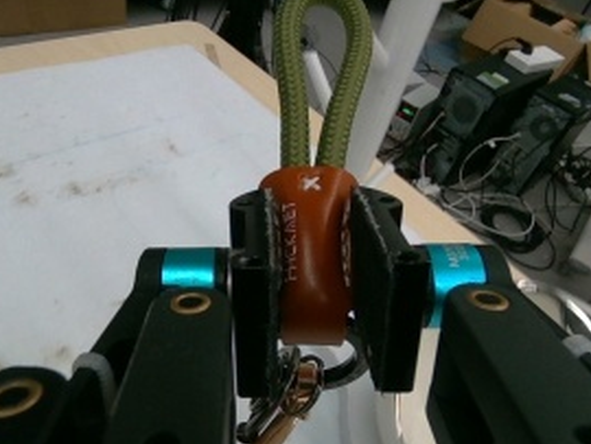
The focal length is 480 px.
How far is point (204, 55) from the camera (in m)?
0.59
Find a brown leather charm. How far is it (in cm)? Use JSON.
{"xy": [309, 189], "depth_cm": 11.1}
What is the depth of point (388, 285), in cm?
8.3
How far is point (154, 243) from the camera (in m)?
0.36
